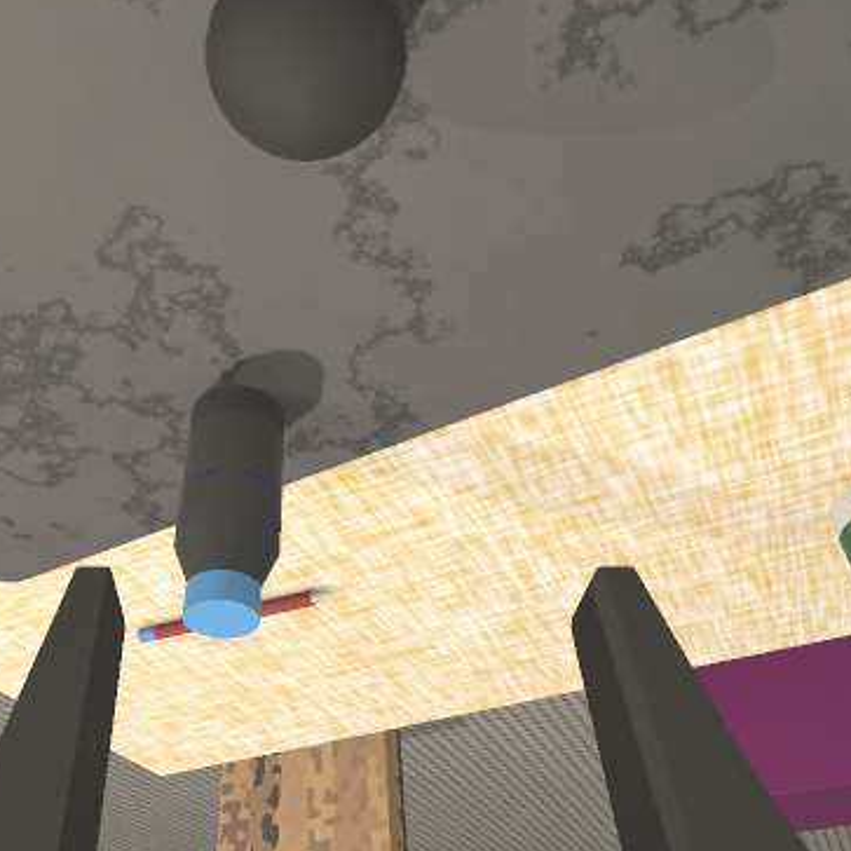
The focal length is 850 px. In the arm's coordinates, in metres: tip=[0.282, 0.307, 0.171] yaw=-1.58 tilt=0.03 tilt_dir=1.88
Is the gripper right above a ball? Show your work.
Ball: pixel (305, 50)
Where the gripper would land: (336, 89)
Offset right in the image ≈ -0.008 m
Offset up in the image ≈ 0.009 m
Image right, in the arm's axes = (cos(yaw), sin(yaw)) = (cos(-1.58), sin(-1.58)) = (-0.009, -1.000)
Image up, in the arm's axes = (-sin(yaw), cos(yaw)) = (1.000, -0.009)
Move = offset right × image right + offset up × image up = -0.008 × (-0.009, -1.000) + 0.009 × (1.000, -0.009) = (0.009, 0.008) m
New position = tip + move = (0.282, 0.307) + (0.009, 0.008) = (0.291, 0.315) m
Length of the move = √(0.009² + 0.008²) = 0.012 m
Lined up (within 0.02 m)? 0.012 < 0.02, so yes
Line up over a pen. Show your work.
Pen: pixel (268, 610)
Where the gripper would land: (336, 89)
Offset right in the image ≈ -0.023 m
Offset up in the image ≈ -0.355 m
Image right, in the arm's axes = (cos(yaw), sin(yaw)) = (cos(-1.58), sin(-1.58)) = (-0.009, -1.000)
Image up, in the arm's axes = (-sin(yaw), cos(yaw)) = (1.000, -0.009)
Move = offset right × image right + offset up × image up = -0.023 × (-0.009, -1.000) + (-0.355) × (1.000, -0.009) = (-0.355, 0.026) m
New position = tip + move = (0.282, 0.307) + (-0.355, 0.026) = (-0.073, 0.333) m
Length of the move = √((-0.355)² + 0.026²) = 0.356 m
Lined up before the move (within 0.02 m)? 0.356 ≥ 0.02, so no
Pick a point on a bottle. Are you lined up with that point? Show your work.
Bottle: pixel (230, 509)
Where the gripper would land: (336, 89)
Offset right in the image ≈ -0.033 m
Offset up in the image ≈ -0.167 m
Image right, in the arm's axes = (cos(yaw), sin(yaw)) = (cos(-1.58), sin(-1.58)) = (-0.009, -1.000)
Image up, in the arm's axes = (-sin(yaw), cos(yaw)) = (1.000, -0.009)
Move = offset right × image right + offset up × image up = -0.033 × (-0.009, -1.000) + (-0.167) × (1.000, -0.009) = (-0.167, 0.035) m
New position = tip + move = (0.282, 0.307) + (-0.167, 0.035) = (0.115, 0.342) m
Length of the move = √((-0.167)² + 0.035²) = 0.171 m
Lined up (within 0.02 m)? 0.171 ≥ 0.02, so no
